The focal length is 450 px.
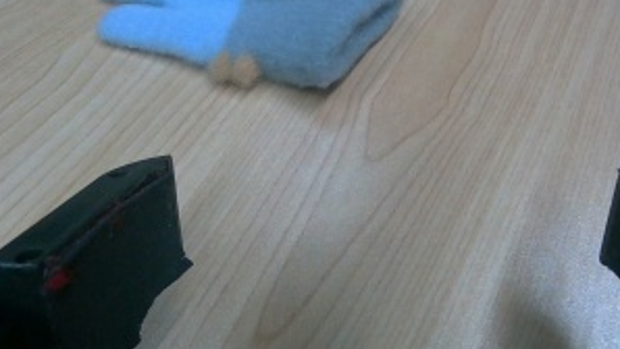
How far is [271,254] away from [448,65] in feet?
0.294

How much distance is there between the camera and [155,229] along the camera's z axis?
0.278 feet

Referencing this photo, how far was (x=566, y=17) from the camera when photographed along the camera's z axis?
0.528ft

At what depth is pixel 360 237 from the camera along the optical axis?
12.4 centimetres

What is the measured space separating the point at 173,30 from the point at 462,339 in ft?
0.468

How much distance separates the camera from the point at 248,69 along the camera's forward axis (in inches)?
6.13

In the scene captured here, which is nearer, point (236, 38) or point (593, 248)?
point (593, 248)

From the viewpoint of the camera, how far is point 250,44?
0.155 metres

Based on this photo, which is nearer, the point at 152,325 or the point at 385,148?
the point at 152,325

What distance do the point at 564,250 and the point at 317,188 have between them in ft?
0.229

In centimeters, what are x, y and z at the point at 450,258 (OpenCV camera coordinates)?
(3.7, 2.2, 11.7)

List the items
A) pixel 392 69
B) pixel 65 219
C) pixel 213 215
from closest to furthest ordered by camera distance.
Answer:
pixel 65 219 < pixel 213 215 < pixel 392 69

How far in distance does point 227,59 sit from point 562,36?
0.397 feet

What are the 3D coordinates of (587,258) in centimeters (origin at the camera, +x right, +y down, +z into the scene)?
(7.2, 2.2, 11.2)

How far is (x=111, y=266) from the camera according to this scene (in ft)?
0.238

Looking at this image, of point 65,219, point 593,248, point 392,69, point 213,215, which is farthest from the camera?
point 392,69

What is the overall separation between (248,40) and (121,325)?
106 mm

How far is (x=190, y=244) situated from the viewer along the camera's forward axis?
0.130m

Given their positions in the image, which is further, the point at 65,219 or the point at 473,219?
the point at 473,219

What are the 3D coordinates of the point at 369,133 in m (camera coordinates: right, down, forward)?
(0.019, -0.013, 0.143)

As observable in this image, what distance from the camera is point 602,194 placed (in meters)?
0.121

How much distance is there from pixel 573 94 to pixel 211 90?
0.123m

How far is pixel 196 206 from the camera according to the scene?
137 mm
